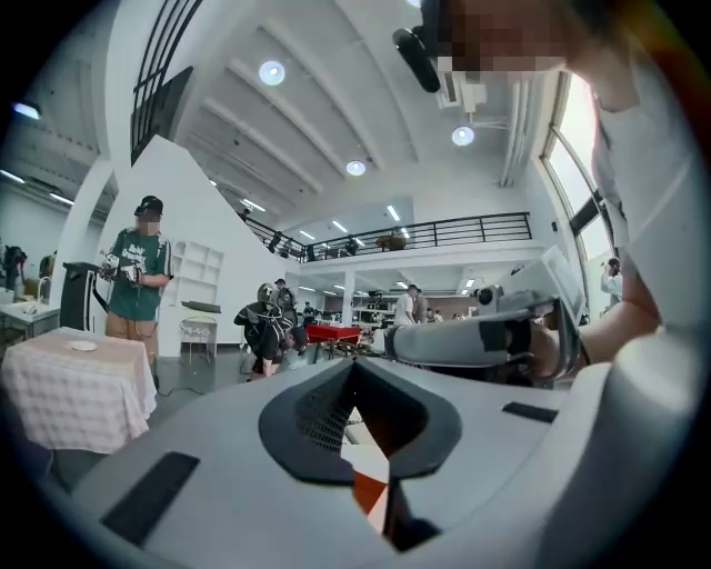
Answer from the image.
### Depth of the point at (368, 243) from the viewer?
Judging by eye, the point at (368, 243) is 5.96 m from the camera.

### What's the camera's distance to the point at (254, 181)?
From where the picture was taken, the point at (254, 181) is about 5.83 m away.

### How far is the point at (467, 198) from where the picture was taken?
The point at (467, 198) lies at roughly 4.24 m from the camera.

### How far back from the lens is the point at (224, 180)?
The depth of the point at (224, 180) is 5.25 m.

